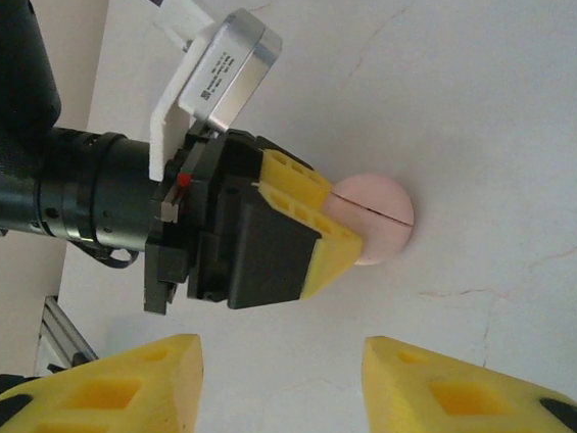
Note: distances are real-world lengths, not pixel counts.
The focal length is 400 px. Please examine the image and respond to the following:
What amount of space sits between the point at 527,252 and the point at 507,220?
0.02 metres

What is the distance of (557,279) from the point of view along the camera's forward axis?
0.17 meters

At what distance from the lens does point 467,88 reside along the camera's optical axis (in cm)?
20.7

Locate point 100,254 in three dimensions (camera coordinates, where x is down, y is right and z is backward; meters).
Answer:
(0.020, -0.099, -0.208)

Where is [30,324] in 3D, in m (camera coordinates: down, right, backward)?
(0.194, -0.466, -0.707)

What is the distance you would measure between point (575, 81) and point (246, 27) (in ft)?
0.47

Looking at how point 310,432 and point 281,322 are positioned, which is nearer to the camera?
point 310,432

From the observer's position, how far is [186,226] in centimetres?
17.0

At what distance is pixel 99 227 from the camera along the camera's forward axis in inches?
7.41

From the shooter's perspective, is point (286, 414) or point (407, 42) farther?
point (286, 414)

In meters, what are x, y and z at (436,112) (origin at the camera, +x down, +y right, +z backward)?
(-0.056, 0.080, -0.218)

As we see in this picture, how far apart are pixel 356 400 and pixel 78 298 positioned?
515 millimetres

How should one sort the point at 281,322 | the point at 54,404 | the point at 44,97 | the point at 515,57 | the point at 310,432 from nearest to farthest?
1. the point at 54,404
2. the point at 44,97
3. the point at 515,57
4. the point at 310,432
5. the point at 281,322

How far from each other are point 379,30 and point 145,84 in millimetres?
350

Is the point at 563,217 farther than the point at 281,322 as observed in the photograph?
No

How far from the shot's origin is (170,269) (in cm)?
16.7

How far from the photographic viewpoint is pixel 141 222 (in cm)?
18.3

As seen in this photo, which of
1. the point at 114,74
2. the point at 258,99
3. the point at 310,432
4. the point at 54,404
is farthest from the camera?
the point at 114,74

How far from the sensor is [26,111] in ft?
0.54

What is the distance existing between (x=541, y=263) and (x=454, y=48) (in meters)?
0.12

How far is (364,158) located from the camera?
0.816 ft

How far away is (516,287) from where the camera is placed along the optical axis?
18.2cm

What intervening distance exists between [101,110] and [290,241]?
552mm
